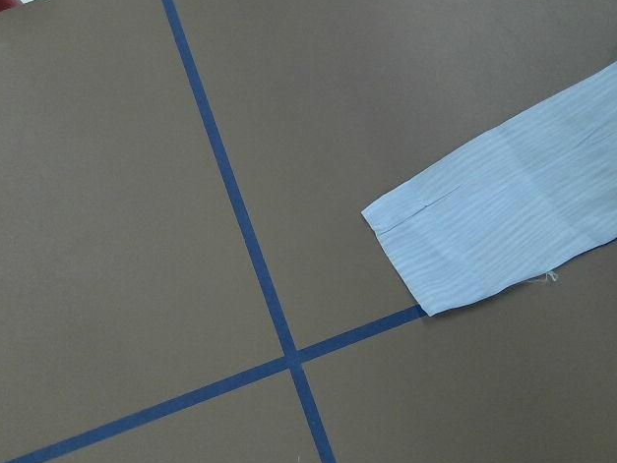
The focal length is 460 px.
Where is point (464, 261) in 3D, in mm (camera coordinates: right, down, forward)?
(123, 24, 359)

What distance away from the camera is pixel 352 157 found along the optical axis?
38.6cm

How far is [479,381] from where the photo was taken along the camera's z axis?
0.340 metres

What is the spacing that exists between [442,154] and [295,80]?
0.470 ft

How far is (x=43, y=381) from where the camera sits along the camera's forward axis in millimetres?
352

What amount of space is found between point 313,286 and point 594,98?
289mm

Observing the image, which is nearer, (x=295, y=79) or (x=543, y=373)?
(x=543, y=373)

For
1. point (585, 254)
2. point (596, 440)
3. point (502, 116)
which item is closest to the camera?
point (596, 440)

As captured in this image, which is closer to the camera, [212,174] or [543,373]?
[543,373]

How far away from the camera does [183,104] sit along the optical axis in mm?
404

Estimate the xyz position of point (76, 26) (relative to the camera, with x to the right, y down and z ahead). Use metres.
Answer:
(-0.217, -0.192, 0.427)

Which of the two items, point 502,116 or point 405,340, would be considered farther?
point 502,116

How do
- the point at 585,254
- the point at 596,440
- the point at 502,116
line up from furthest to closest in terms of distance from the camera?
the point at 502,116
the point at 585,254
the point at 596,440

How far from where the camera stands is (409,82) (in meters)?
0.401

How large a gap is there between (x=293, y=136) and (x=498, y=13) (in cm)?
21.9

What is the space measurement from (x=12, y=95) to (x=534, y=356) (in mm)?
493

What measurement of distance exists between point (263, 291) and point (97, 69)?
0.835 feet

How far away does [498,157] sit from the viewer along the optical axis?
380mm

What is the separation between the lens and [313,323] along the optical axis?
0.355 metres

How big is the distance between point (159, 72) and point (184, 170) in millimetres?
99

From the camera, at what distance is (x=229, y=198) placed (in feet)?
1.252

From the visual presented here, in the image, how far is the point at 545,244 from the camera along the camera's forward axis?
0.361m

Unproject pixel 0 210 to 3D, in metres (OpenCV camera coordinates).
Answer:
(-0.260, -0.017, 0.387)
